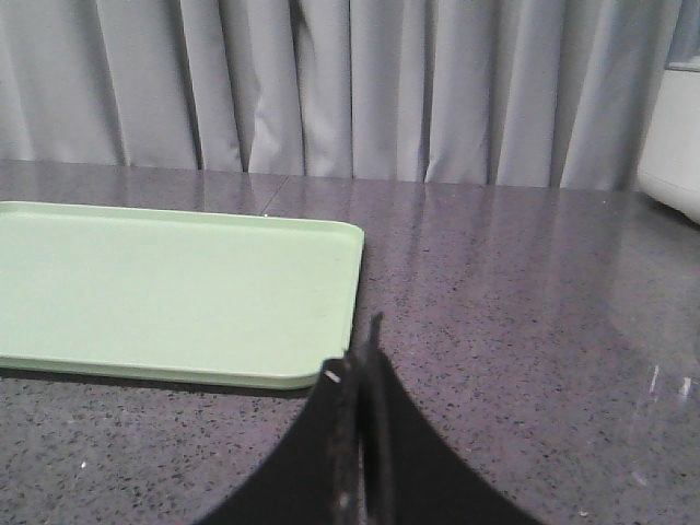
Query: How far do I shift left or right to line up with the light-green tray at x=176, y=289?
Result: left: 12.8cm
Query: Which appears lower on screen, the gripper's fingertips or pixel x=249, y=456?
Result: pixel x=249, y=456
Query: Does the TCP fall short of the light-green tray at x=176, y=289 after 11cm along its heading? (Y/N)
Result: Y
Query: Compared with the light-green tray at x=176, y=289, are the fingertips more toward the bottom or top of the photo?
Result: bottom
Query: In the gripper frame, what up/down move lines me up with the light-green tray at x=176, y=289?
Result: down: 9.3cm
